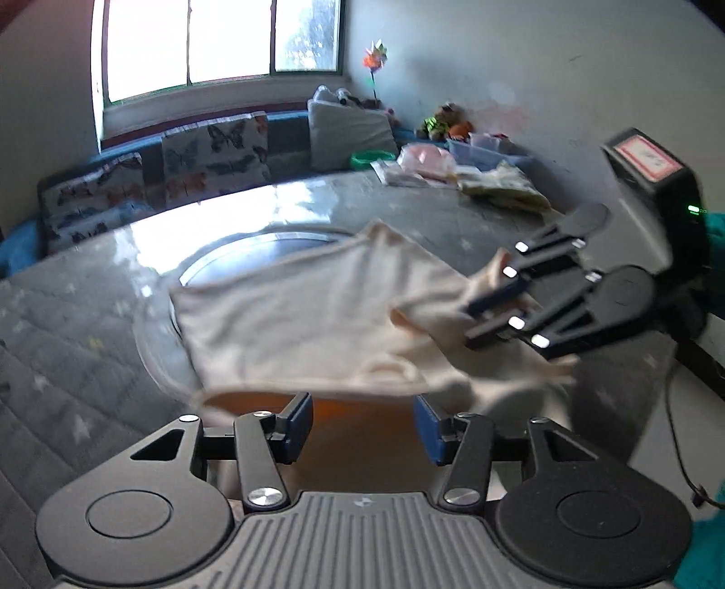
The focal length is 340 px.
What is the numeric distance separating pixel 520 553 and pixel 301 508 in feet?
0.134

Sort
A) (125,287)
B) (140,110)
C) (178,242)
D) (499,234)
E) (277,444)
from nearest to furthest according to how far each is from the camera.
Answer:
(277,444), (125,287), (178,242), (499,234), (140,110)

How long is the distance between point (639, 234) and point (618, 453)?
0.529 feet

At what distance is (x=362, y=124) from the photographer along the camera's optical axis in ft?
6.266

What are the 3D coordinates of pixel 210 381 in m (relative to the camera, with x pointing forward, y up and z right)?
(0.228, -0.047, -0.115)

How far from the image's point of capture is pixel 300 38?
210.9cm

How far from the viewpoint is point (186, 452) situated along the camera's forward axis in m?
0.071

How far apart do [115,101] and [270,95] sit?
1261 mm

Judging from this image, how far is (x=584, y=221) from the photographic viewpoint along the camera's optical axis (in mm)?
200

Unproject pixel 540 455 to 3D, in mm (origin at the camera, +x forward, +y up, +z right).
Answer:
(71, -35, 44)

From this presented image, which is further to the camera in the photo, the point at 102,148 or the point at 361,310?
the point at 102,148

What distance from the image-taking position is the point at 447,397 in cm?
18.4

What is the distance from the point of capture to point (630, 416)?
213 millimetres

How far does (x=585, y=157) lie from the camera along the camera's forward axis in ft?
4.304

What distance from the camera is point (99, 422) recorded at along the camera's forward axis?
0.618 feet

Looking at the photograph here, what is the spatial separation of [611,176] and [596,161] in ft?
0.368

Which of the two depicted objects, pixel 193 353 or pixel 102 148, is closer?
pixel 193 353
